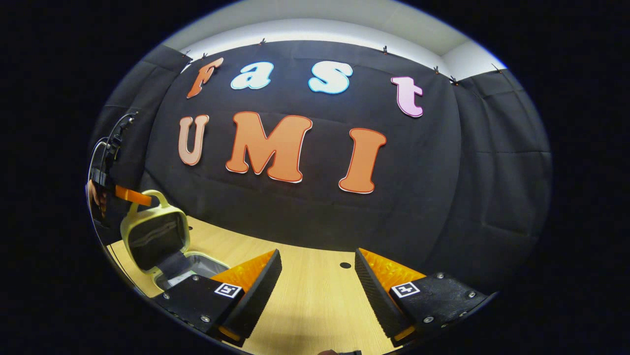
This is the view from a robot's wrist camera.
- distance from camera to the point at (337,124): 59.4 centimeters
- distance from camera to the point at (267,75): 56.2 centimeters
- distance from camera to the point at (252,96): 57.9 centimeters
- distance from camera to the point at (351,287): 45.2 centimeters
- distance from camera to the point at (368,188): 64.5 centimeters
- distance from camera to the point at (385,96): 55.7 centimeters
